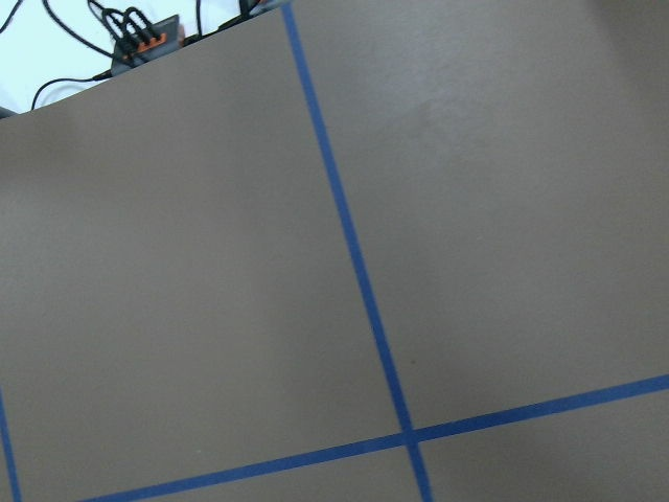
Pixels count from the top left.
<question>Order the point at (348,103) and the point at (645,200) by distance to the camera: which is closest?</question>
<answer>The point at (645,200)</answer>
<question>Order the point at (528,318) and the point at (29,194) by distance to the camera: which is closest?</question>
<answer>The point at (528,318)</answer>
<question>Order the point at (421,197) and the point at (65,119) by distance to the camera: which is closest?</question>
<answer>The point at (421,197)</answer>
